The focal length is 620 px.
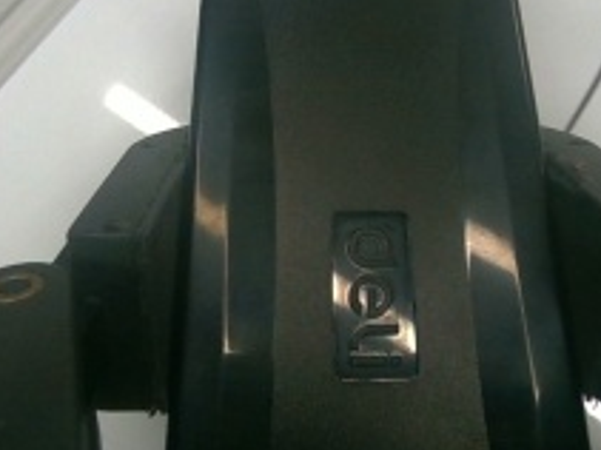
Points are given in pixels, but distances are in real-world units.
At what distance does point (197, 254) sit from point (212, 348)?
0.037ft

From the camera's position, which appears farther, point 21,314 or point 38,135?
point 38,135

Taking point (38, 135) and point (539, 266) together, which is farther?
point (38, 135)

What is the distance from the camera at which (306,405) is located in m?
0.069

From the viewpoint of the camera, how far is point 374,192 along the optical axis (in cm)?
7.6

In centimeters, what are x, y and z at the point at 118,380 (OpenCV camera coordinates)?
(-2.0, 1.7, 6.9)

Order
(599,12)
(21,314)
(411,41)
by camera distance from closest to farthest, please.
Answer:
(21,314), (411,41), (599,12)

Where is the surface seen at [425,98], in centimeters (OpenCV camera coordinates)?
(1.6, -1.7, 8.0)

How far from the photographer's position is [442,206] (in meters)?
0.076

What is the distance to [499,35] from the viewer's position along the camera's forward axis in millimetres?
82

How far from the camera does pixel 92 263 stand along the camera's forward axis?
6.6 centimetres

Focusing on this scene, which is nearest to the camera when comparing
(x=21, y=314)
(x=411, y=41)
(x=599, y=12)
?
(x=21, y=314)

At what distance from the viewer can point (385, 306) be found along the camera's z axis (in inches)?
2.83

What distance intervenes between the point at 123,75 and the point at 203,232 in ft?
0.242

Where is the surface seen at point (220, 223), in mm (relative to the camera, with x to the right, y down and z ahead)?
(-10, 0, 76)

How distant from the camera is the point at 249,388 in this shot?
70mm

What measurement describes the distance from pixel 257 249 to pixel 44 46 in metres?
0.095

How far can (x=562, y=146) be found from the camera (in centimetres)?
8.5

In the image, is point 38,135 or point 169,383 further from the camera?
point 38,135

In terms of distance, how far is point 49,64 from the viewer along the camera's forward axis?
0.138 meters

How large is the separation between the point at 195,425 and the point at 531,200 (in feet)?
0.157

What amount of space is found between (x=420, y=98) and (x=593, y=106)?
0.196 ft

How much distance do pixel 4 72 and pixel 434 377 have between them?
0.118 meters
